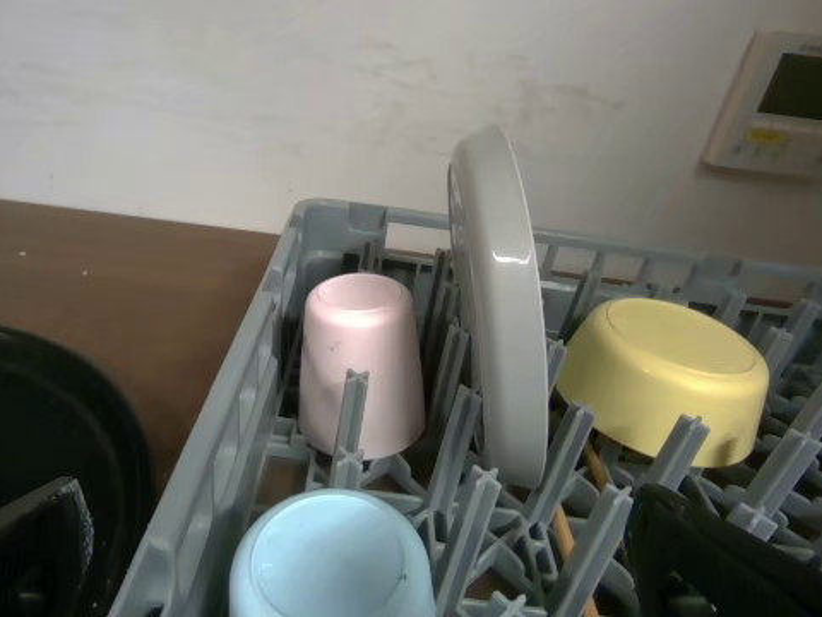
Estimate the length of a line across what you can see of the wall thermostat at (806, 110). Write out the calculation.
Actual size ≈ 12.8 cm
Edges: (800, 176), (815, 36)
Apparent size = √((815 - 800)² + (176 - 36)²) = 141 px
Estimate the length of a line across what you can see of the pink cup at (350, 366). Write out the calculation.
Actual size ≈ 6.5 cm
Edges: (302, 366), (420, 366)
Apparent size = 420 - 302 = 118 px
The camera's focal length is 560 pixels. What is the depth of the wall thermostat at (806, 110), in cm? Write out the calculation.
Distance = focal length · actual size / apparent size = 560 · 12.8 / 141 = 50.8 cm
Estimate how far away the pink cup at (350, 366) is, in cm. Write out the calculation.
Distance = focal length · actual size / apparent size = 560 · 6.5 / 118 = 30.8 cm
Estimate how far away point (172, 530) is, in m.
0.17
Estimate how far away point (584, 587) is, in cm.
23.1
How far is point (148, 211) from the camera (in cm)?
61.6
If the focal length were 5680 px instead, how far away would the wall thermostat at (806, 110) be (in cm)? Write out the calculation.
Distance = focal length · actual size / apparent size = 5680 · 12.8 / 141 = 515.6 cm
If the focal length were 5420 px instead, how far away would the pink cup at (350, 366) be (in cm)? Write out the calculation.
Distance = focal length · actual size / apparent size = 5420 · 6.5 / 118 = 298.6 cm
